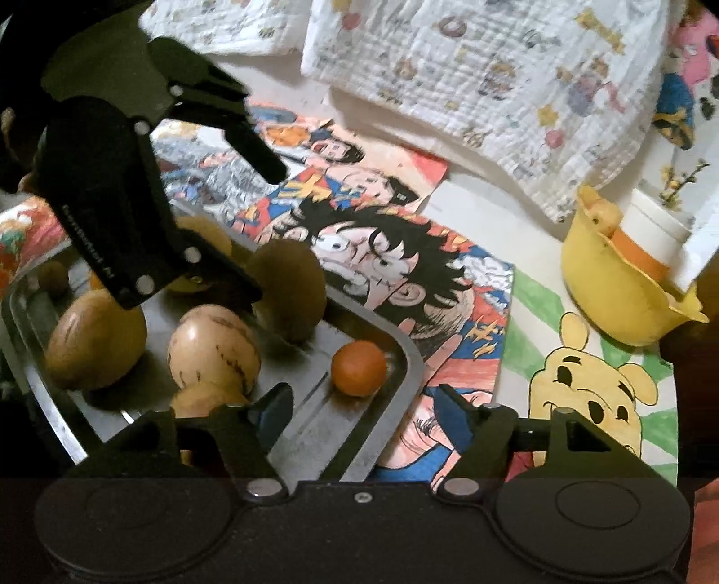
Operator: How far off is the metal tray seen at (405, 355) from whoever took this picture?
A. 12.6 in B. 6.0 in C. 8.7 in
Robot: C
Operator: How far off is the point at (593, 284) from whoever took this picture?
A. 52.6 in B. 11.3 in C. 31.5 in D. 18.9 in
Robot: B
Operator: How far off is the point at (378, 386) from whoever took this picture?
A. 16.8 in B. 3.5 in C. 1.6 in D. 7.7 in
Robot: D
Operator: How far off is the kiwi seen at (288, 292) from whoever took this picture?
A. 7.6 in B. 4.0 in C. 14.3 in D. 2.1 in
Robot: A
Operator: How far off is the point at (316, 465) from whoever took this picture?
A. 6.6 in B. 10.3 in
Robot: A
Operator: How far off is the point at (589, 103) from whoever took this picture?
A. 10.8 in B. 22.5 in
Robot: A
